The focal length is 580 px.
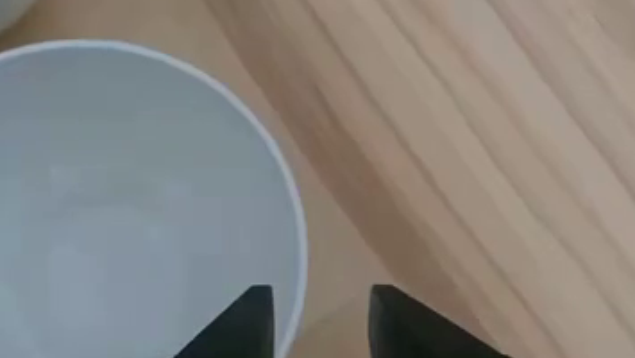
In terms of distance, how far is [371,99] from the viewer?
330 millimetres

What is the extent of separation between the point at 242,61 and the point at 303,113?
1.77 inches

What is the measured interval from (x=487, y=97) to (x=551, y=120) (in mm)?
40

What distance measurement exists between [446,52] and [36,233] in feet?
0.794

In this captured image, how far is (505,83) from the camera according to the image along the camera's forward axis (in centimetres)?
34.6

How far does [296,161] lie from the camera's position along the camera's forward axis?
0.314 meters

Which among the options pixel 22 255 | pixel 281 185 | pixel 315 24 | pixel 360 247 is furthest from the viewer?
pixel 315 24

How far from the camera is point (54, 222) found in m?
0.263

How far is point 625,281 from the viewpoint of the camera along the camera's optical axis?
327 mm

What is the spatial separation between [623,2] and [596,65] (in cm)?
4.9

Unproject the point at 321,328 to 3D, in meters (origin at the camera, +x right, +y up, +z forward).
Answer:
(0.001, -0.076, 0.293)

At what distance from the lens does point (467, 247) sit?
31.7 centimetres

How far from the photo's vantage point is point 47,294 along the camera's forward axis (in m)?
0.263

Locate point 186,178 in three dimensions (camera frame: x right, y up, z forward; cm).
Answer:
(-5.8, 0.0, 25.6)

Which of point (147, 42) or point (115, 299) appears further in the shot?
point (147, 42)

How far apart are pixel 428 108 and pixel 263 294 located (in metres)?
0.254

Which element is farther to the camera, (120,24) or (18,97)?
(120,24)

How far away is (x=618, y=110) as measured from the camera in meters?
0.354

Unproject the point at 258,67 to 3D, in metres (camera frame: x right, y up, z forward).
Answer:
(-0.033, 0.062, 0.326)

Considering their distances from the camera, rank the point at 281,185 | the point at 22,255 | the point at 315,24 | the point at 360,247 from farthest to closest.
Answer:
1. the point at 315,24
2. the point at 360,247
3. the point at 22,255
4. the point at 281,185

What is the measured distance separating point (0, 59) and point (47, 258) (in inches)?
4.20

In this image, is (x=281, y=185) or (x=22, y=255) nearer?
(x=281, y=185)

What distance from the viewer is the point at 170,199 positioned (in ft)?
0.886
